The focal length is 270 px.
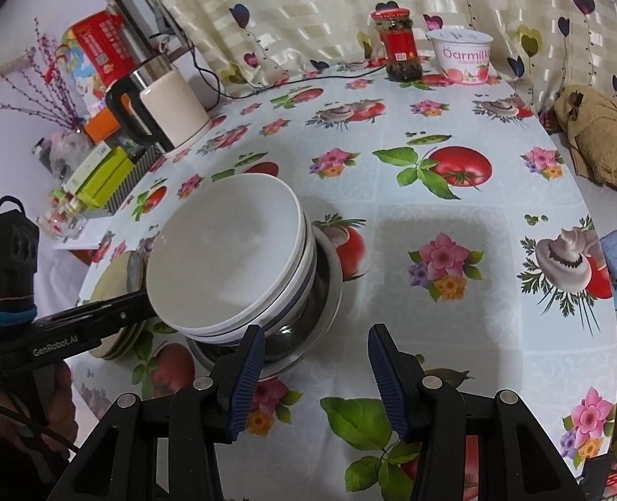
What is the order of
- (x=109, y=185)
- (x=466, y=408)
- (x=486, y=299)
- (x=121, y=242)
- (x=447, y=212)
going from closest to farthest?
1. (x=466, y=408)
2. (x=486, y=299)
3. (x=447, y=212)
4. (x=121, y=242)
5. (x=109, y=185)

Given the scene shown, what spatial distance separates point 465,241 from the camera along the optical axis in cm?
18.5

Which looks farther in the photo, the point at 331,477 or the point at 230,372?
the point at 331,477

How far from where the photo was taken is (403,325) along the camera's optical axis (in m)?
0.169

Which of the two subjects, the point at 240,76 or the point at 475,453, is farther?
the point at 240,76

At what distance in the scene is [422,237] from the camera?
0.663 feet

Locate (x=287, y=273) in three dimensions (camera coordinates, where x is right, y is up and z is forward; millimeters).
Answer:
(-10, -11, 130)

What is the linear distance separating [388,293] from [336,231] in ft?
0.255

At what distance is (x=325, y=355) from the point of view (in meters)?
0.178

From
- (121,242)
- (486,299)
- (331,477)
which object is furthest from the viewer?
(121,242)

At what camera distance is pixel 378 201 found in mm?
240

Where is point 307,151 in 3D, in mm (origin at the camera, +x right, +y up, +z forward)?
(-1, 127, 330)

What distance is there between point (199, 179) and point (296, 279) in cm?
34.3

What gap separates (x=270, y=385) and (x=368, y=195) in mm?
188

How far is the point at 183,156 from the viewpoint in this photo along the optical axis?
505 mm

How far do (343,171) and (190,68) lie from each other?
2.008ft

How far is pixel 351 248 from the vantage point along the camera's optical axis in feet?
0.725

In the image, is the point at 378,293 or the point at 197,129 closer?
the point at 378,293

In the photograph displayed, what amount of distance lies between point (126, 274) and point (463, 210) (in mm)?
386

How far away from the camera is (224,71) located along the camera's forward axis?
0.532 m

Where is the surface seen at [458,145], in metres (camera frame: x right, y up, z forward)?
(0.164, 0.117, 0.246)

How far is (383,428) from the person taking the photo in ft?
0.444

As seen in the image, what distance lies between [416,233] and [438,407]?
16.5cm
